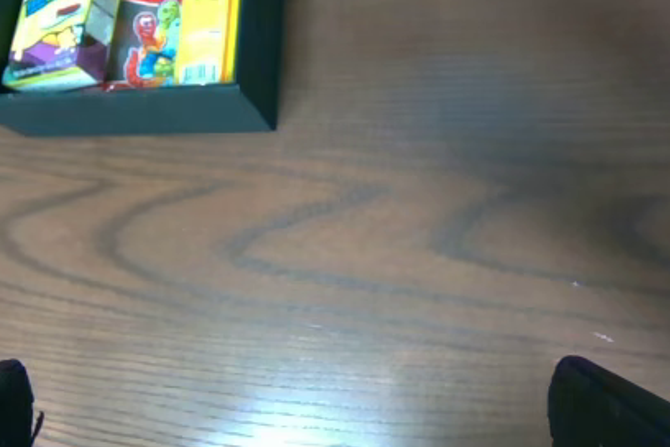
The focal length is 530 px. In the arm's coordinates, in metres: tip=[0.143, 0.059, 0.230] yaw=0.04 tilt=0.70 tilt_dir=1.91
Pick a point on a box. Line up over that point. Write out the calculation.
Box: pixel (227, 107)
Spot straight below the gripper: (380, 354)
Gap right in the picture ~ -0.087 m
Gap up in the picture ~ 0.151 m
Picture right, in the arm's axes = (cos(yaw), sin(yaw)) = (cos(0.04), sin(0.04)) = (0.999, 0.040)
Picture up, in the arm's axes = (-sin(yaw), cos(yaw)) = (-0.040, 0.999)
Move = gap right * picture right + gap up * picture up = -0.087 * (0.999, 0.040) + 0.151 * (-0.040, 0.999) = (-0.093, 0.147) m
Target = tip + move = (0.143, 0.059) + (-0.093, 0.147) = (0.050, 0.206) m
Length of the move = sqrt((-0.093)**2 + 0.147**2) = 0.174 m
Lined up already (within 0.02 m)? 0.174 >= 0.02, so no
